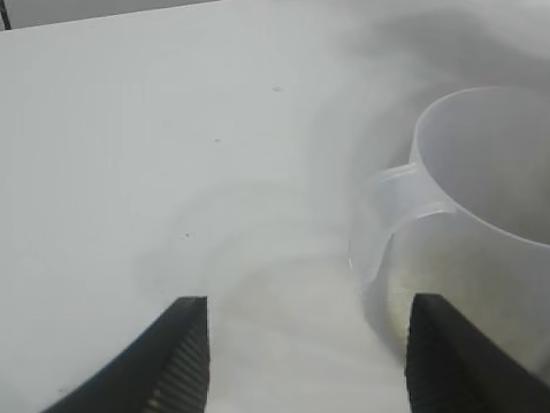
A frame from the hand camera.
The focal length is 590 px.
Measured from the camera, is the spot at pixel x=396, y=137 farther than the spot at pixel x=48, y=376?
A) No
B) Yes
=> B
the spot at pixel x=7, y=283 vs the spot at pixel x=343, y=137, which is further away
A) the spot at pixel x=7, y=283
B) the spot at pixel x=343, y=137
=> B
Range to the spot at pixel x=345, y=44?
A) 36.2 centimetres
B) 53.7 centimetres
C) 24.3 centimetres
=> A
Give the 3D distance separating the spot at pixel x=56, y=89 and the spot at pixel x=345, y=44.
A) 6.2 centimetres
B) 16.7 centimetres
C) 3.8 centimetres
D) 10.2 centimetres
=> B
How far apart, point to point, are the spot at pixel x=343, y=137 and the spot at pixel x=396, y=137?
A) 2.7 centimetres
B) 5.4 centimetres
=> A
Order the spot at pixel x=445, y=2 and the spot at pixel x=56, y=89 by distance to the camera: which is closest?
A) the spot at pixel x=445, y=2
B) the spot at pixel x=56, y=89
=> B
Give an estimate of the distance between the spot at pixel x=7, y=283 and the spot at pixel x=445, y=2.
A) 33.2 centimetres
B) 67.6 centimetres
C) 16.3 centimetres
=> A
